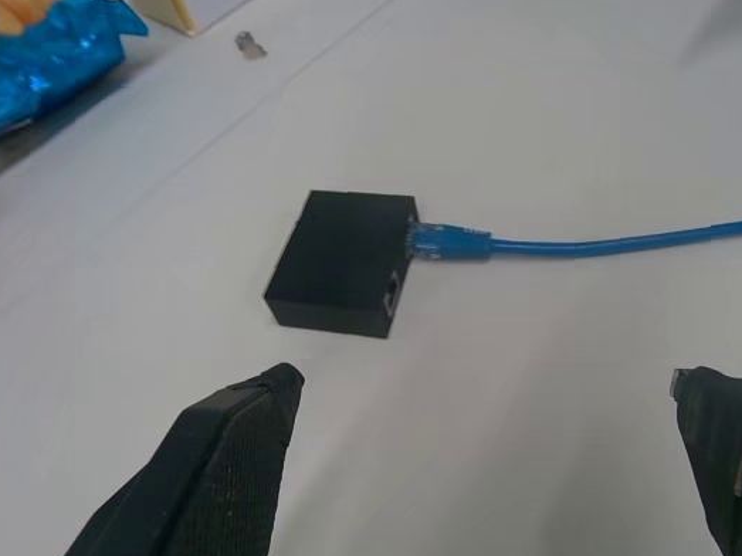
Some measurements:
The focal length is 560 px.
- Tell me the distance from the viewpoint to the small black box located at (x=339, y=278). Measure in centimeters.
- 20.2 cm.
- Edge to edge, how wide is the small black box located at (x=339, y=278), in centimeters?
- 4.7 cm.
